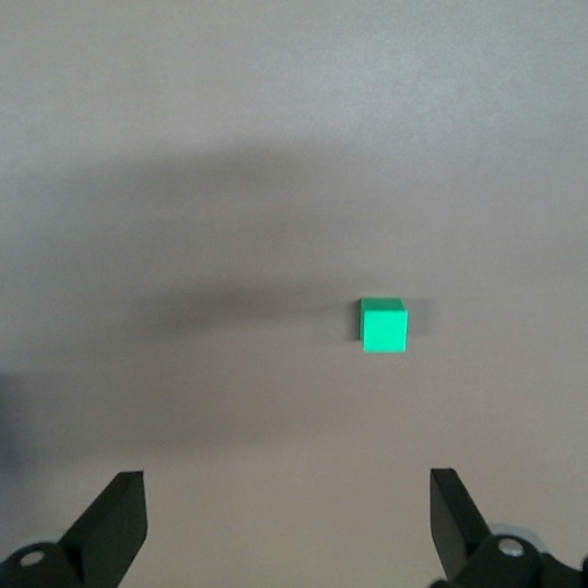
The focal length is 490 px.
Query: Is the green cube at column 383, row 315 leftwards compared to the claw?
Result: no
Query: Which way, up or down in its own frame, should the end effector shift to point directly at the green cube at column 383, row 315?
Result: up
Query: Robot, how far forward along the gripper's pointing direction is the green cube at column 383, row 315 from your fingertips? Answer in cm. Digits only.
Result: 24
